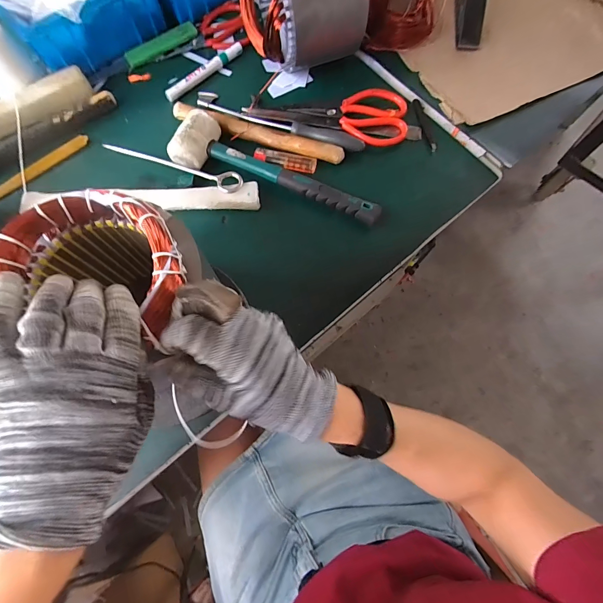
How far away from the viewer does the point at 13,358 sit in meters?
0.182

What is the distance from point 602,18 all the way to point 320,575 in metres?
0.916

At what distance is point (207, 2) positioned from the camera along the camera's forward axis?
52.3cm

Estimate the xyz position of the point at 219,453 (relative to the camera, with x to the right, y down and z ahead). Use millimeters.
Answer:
(-134, 249, 545)

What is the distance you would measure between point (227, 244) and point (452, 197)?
31.0 centimetres

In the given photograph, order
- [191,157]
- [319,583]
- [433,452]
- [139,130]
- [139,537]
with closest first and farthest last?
[433,452] < [319,583] < [191,157] < [139,130] < [139,537]

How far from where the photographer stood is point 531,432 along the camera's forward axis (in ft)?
3.159

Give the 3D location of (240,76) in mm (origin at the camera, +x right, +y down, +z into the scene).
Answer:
(-93, -346, 513)

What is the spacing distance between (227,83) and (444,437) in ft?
1.832

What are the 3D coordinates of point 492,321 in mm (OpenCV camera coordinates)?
(654, 69, 1141)

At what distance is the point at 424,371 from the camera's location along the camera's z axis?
1.066m

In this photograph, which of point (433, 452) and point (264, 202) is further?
point (264, 202)

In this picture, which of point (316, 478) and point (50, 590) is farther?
point (316, 478)

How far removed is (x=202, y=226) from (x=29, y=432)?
308 millimetres

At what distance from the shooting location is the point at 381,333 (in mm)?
1150

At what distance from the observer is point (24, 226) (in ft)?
0.819

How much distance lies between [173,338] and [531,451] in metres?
1.137

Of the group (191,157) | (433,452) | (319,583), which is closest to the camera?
(433,452)

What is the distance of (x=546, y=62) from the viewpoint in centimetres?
48.4

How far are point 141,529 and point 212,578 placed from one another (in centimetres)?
54.7

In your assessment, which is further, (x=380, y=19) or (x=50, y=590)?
(x=380, y=19)

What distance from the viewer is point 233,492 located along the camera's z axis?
50.0 cm

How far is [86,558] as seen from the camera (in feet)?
2.849
